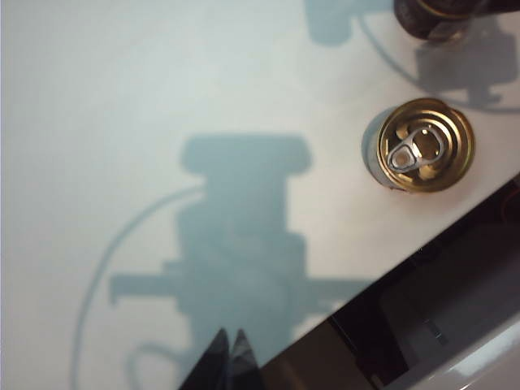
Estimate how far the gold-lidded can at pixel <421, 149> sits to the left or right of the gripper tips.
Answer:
My estimate is 98 millimeters right.
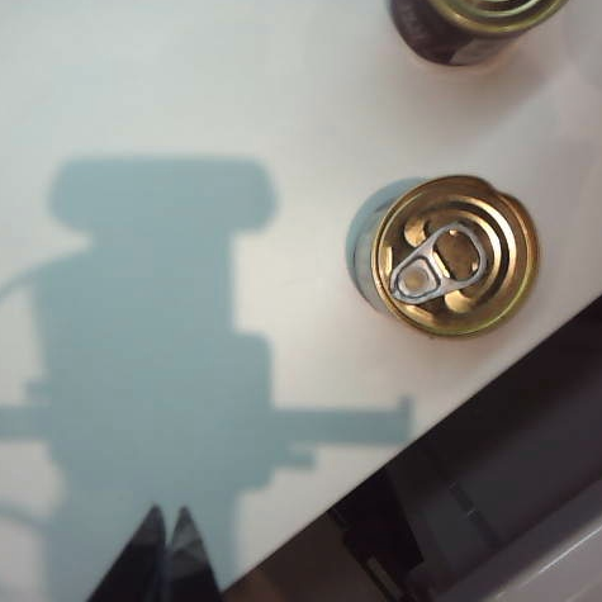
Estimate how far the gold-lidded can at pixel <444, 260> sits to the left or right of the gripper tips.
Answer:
My estimate is 82 millimeters right.
